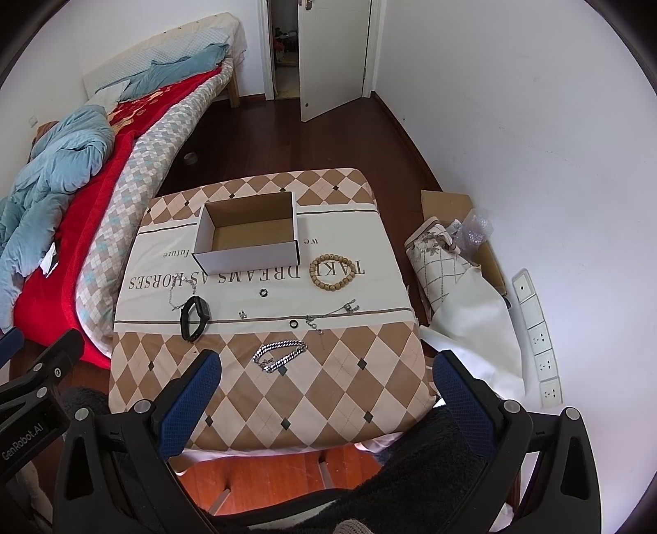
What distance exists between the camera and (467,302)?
69.5cm

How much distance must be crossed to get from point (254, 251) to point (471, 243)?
2.648ft

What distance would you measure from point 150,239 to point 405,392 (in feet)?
2.02

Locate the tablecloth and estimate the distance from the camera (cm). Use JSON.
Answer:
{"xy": [329, 390], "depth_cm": 35.5}

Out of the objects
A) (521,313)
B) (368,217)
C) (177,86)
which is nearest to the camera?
(368,217)

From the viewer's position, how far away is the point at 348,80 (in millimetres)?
1595

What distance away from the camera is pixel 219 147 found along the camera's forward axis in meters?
1.44

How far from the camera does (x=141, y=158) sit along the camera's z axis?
0.63m

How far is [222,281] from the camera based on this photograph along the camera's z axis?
0.44m

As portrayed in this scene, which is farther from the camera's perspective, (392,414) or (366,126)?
(366,126)

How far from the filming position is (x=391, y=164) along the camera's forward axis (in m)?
1.36

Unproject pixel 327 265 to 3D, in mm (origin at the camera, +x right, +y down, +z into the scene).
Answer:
(1, -24, 460)

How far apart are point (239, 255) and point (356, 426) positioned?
0.33 metres

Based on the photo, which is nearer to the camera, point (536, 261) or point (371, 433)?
point (371, 433)

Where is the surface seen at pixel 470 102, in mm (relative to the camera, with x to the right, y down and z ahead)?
(600, -737, 733)

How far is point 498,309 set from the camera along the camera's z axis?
0.67m

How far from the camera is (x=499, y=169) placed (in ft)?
2.28

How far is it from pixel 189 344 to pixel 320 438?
0.26 metres
